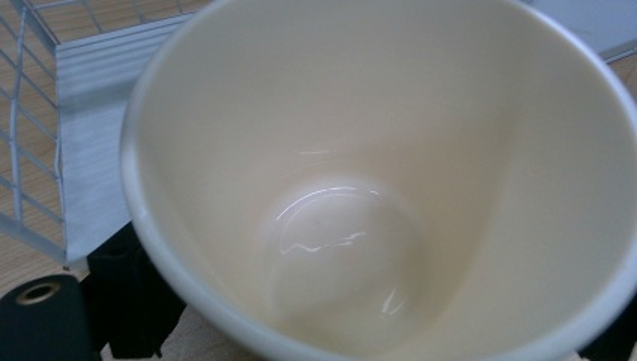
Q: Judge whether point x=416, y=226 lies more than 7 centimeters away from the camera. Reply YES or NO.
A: YES
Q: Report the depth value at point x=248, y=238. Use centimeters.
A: 10.6 centimeters
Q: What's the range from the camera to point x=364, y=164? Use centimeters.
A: 12.0 centimeters
